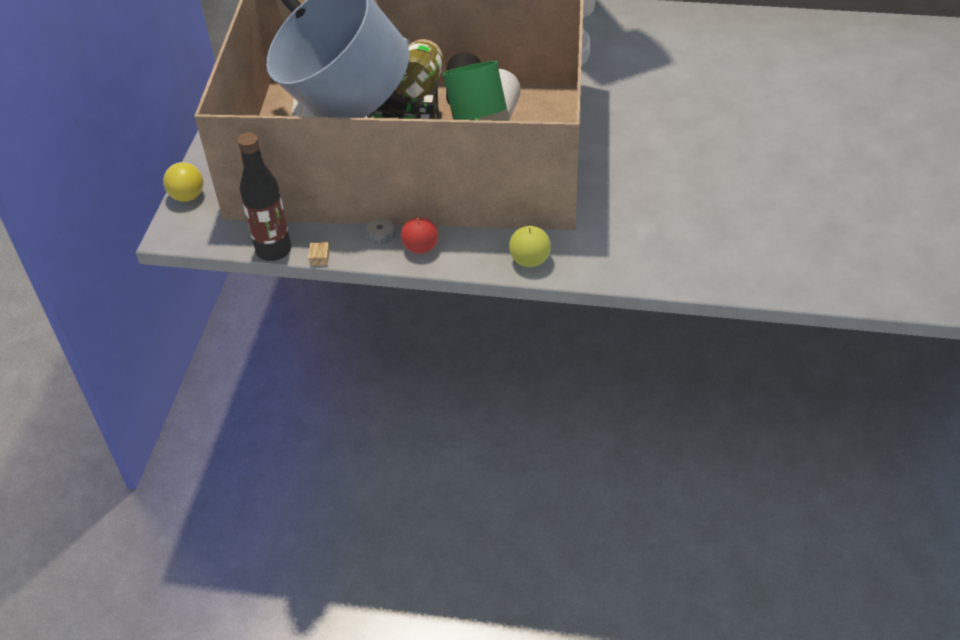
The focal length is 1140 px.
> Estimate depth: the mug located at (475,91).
181 cm
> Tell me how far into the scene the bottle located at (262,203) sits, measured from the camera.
178 cm
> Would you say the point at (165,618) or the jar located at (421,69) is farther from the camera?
the point at (165,618)
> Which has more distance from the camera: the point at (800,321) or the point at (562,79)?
the point at (562,79)
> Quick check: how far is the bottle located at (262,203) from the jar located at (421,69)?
35 cm
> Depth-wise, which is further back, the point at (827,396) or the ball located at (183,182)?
the point at (827,396)
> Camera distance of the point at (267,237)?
184 cm
